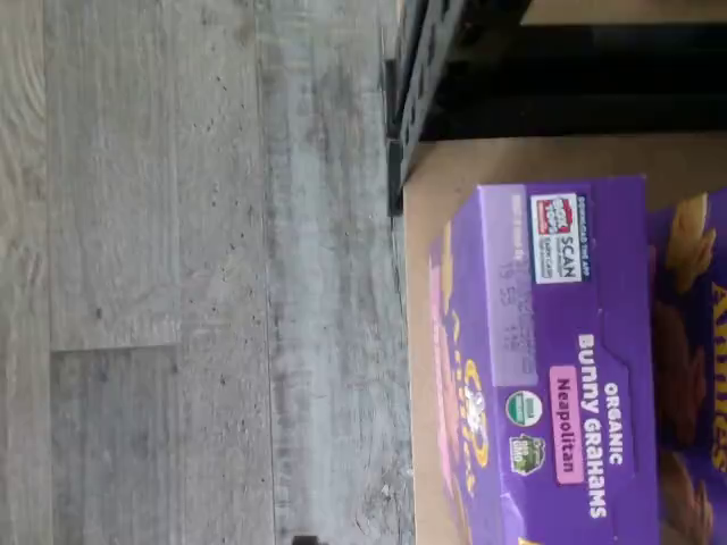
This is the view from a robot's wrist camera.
So how far away from us is the spot at (337,204) in this picture?
Options: 257 millimetres | 141 millimetres | 854 millimetres | 468 millimetres
Answer:
468 millimetres
whats closer to the camera the spot at (384,168) or the spot at (599,285)
Options: the spot at (384,168) | the spot at (599,285)
Answer:
the spot at (599,285)
How far away does the spot at (588,422) sit from the point where this was shot?
Options: 189 millimetres | 121 millimetres
Answer:
189 millimetres
Which is nearer in depth, the spot at (481,75) or the spot at (34,217)?
Options: the spot at (481,75) | the spot at (34,217)
Answer:
the spot at (481,75)
Range to the spot at (63,371)?
Options: 452 millimetres | 231 millimetres
Answer:
452 millimetres
